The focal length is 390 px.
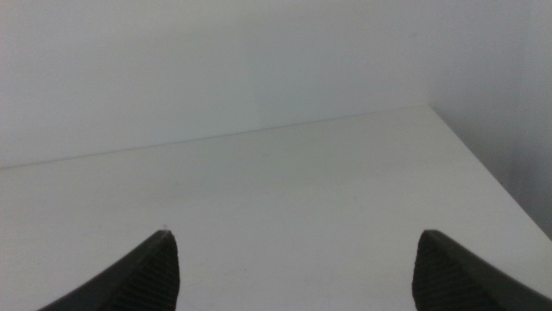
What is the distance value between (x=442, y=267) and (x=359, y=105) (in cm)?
54.3

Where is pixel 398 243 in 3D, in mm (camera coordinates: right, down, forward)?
(121, 80, 367)

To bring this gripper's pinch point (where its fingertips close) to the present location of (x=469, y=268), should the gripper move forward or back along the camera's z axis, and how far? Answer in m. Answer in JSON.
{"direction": "back", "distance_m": 0.028}

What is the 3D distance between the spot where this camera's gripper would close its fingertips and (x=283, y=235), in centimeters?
28.9

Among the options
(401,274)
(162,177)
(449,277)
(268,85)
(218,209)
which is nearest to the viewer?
(449,277)

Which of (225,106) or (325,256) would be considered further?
(225,106)

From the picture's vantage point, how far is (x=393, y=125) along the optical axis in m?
0.586

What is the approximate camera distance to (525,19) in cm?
55.6

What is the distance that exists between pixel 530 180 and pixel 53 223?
26.85 inches

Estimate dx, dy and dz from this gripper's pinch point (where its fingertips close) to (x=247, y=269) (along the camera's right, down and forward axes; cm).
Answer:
(-2.9, 7.3, 25.0)

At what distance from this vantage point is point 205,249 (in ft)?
1.322

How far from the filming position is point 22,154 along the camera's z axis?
0.678m

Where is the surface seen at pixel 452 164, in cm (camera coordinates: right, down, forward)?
(21.9, 0.9, 47.1)

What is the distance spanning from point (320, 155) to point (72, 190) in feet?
1.184

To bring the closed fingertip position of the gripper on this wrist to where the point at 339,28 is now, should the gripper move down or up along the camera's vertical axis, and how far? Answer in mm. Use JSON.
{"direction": "up", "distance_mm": 219}

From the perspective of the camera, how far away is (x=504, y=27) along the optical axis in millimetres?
562

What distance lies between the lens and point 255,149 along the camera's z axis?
0.590 metres

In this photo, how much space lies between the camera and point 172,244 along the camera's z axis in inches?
4.45

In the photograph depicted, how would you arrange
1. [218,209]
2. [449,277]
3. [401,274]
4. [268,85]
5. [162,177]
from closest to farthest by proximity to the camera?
1. [449,277]
2. [401,274]
3. [218,209]
4. [162,177]
5. [268,85]

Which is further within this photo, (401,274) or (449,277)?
(401,274)

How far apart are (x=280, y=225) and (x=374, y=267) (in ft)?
0.365

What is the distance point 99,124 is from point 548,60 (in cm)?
66.9

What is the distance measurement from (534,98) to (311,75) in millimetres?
321

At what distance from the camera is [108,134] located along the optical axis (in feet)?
2.153

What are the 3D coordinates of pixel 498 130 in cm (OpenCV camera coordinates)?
(37.3, -4.3, 63.9)

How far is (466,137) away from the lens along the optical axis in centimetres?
64.7

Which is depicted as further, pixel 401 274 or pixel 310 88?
pixel 310 88
